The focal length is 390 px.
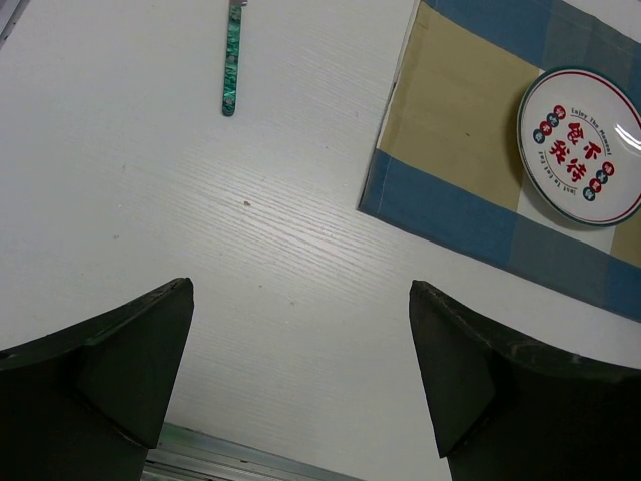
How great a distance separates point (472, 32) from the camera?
0.467 meters

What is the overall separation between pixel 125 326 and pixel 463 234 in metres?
0.390

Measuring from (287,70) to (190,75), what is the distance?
98mm

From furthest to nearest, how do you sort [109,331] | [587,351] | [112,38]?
1. [587,351]
2. [112,38]
3. [109,331]

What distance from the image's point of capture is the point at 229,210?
0.373 meters

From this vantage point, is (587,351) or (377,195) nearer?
(377,195)

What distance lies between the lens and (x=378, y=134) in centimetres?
42.0

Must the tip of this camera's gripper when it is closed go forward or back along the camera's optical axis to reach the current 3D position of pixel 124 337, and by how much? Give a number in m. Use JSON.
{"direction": "back", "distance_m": 0.052}

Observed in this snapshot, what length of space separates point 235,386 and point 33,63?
343 millimetres

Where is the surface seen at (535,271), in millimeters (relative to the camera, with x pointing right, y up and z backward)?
(252, -30, -442)

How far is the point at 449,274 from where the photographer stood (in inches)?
16.47

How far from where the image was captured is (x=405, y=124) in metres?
0.427

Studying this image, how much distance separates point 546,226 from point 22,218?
53.2 cm

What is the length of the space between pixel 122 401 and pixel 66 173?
12.44 inches

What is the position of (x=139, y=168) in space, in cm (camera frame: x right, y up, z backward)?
(-15.9, 6.9, -35.8)

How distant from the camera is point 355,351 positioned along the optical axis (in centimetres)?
38.4

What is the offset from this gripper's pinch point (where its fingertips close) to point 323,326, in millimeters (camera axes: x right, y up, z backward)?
(15, -62, -230)

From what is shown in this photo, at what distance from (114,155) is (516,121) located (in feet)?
1.443

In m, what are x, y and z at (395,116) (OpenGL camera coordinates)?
(0.089, 0.138, -0.425)

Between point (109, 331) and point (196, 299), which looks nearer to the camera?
point (109, 331)

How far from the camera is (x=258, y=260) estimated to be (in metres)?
0.373

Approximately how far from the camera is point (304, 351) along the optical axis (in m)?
0.373

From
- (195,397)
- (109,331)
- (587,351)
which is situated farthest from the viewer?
(587,351)

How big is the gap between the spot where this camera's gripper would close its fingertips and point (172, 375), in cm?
5.3

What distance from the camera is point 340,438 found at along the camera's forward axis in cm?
37.0

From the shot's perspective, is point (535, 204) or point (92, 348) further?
point (535, 204)

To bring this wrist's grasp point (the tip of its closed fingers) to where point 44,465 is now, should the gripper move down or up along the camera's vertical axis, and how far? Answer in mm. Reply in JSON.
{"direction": "down", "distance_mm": 25}
